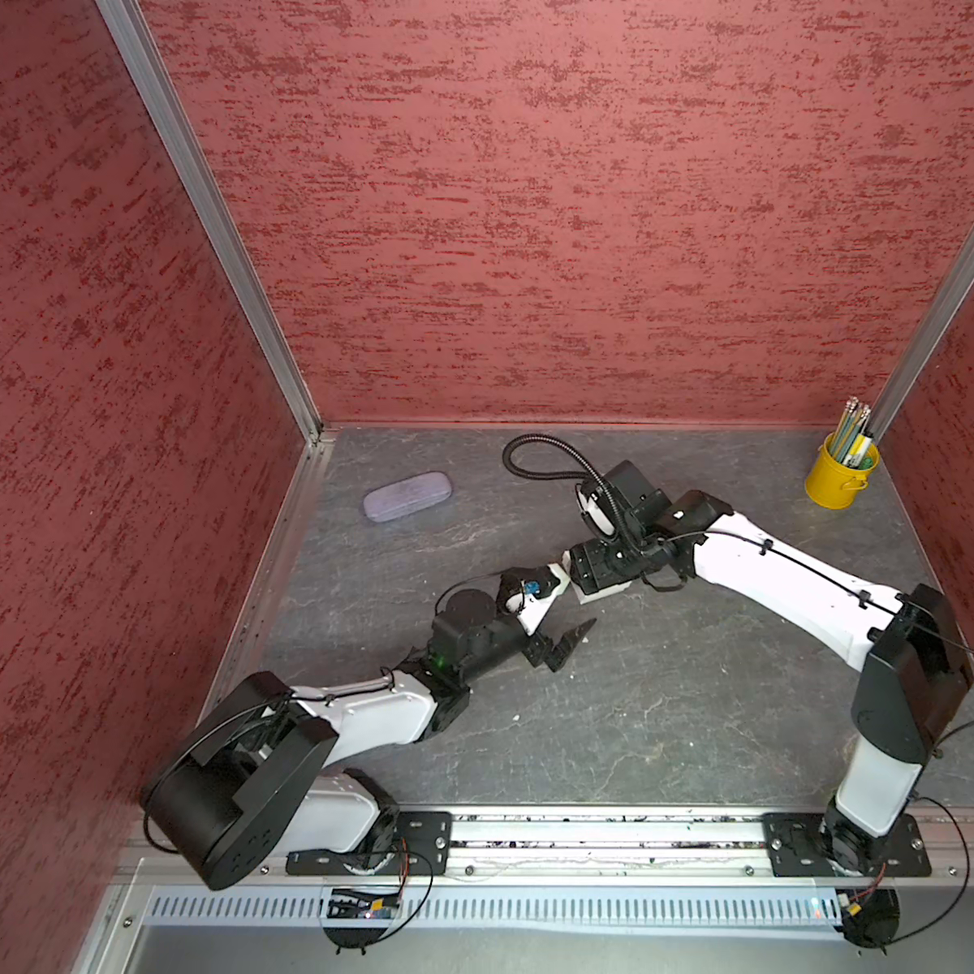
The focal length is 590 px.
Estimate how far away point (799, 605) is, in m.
0.524
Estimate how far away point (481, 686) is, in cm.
88.8
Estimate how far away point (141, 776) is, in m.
0.785
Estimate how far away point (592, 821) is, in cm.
78.8
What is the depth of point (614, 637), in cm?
94.2
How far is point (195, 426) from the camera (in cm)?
88.6
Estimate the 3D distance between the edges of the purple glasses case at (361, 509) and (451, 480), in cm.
17.1
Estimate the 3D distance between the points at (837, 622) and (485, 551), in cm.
66.8
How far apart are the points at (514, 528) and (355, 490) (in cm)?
32.2
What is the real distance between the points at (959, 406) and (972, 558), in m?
0.260
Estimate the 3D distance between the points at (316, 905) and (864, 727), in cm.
67.3
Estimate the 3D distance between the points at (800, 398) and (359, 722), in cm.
103.1
